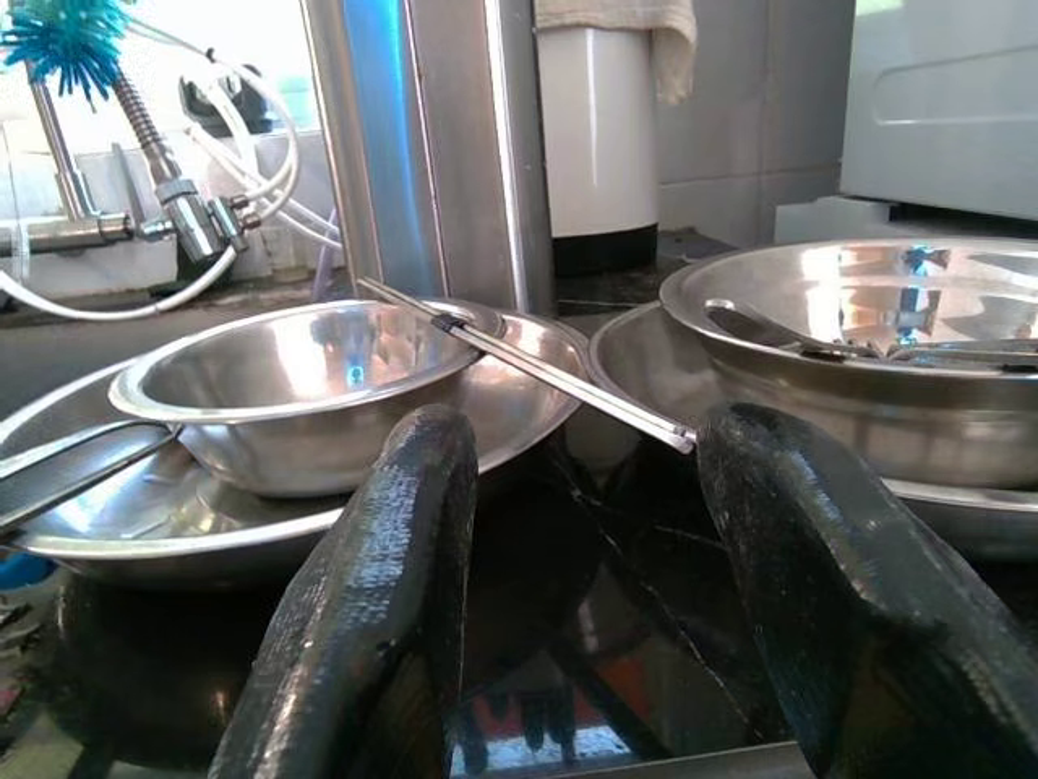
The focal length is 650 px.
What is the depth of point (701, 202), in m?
0.66
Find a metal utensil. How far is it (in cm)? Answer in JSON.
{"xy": [610, 404], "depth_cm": 16.8}
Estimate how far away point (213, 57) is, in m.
0.45
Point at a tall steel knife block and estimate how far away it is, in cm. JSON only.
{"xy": [427, 81], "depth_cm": 29.8}
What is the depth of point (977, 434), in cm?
15.7
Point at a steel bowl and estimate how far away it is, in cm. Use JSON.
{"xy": [279, 421], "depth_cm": 17.4}
